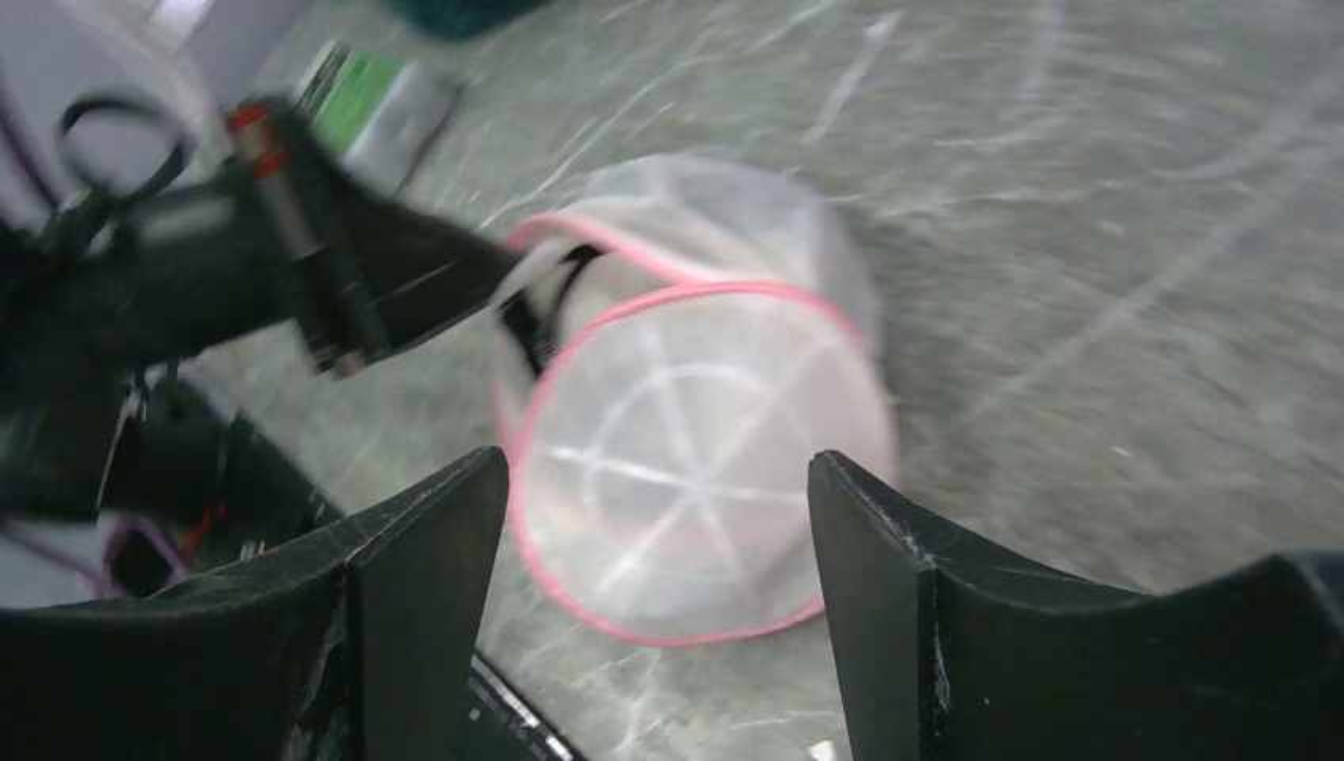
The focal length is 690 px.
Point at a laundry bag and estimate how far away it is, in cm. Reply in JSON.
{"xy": [688, 313], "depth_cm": 27.1}
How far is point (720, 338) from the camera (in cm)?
26.4
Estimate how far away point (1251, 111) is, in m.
0.318
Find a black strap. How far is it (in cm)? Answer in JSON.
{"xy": [534, 328], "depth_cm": 31.3}
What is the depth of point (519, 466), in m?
0.284
